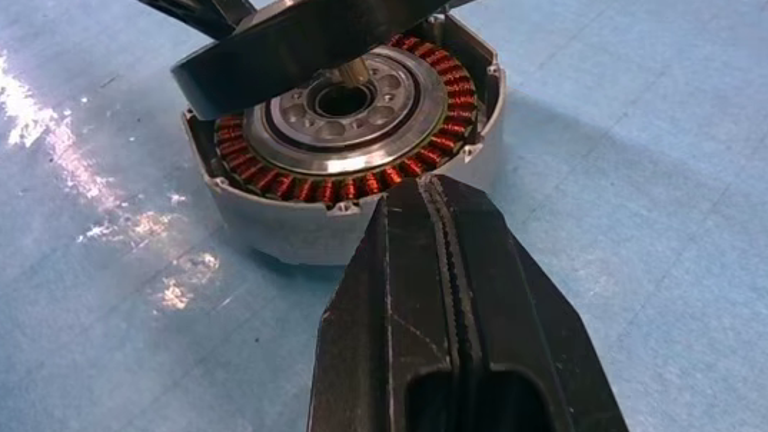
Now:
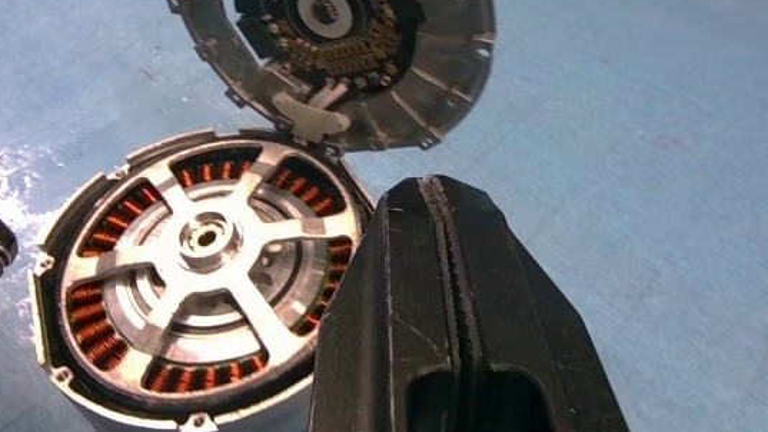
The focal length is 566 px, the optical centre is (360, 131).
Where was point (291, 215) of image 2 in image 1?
[405, 63]
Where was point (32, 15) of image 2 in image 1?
out of view
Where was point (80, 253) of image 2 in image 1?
hidden
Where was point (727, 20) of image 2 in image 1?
out of view
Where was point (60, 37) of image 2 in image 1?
out of view
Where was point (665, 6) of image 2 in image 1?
out of view
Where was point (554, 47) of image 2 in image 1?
out of view
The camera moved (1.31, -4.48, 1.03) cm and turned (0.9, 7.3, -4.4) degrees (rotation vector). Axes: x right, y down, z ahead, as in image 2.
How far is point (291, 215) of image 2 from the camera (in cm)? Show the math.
In image 1: (405, 63)
Lens distortion: small
Without the rotation = (405, 63) rotated by (-0.9, -7.3, 4.4) degrees = (338, 73)
Disparity in y = 73 − 215 = -142 px
Pixels from centre = 73 − 131 = -58 px
Depth = (focal length × move down − pixels from centre × move ahead) / disparity = (566 × (-4.48) − (-58) × 1.03) / (-142) = (-2535.68 − (-59.74)) / (-142) = -2475.94 / (-142) = 17.4 cm
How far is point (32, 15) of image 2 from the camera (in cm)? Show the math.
In image 1: out of view, so can't triangulate
Estimated depth ≈ 31.9 cm
